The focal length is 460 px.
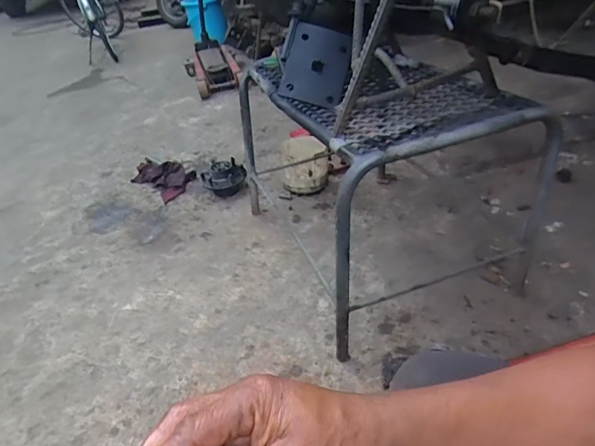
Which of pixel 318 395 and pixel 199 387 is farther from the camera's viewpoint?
pixel 199 387

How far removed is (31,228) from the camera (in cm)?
147.7

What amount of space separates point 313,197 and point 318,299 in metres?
0.44

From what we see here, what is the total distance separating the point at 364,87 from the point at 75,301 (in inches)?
35.42

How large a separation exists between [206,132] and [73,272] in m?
0.82

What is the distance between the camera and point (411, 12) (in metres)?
1.26

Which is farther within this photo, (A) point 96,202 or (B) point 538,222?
(A) point 96,202

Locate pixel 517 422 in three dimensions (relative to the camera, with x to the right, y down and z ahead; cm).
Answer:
(14.2, 12.9, 29.8)

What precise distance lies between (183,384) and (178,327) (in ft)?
0.54

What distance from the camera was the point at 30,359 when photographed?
1046 millimetres

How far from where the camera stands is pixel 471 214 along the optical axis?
1285 millimetres

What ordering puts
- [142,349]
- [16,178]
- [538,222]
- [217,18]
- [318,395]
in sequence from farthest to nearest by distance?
[217,18]
[16,178]
[538,222]
[142,349]
[318,395]

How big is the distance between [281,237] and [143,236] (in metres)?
0.43

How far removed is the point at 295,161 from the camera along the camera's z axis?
1406 millimetres

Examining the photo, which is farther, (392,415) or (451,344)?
(451,344)

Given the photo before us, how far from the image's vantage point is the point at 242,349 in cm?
101.5

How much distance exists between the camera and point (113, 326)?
1106 millimetres

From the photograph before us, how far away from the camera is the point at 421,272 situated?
115.8cm

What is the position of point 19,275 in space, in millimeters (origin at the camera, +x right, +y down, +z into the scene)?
(-783, 147, 1285)

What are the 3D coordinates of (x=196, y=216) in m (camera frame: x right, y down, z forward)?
(-0.321, -0.020, 1.449)

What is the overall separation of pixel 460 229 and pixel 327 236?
361 mm

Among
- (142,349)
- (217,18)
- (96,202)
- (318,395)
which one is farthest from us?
(217,18)

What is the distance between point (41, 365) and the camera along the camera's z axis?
1.03 meters
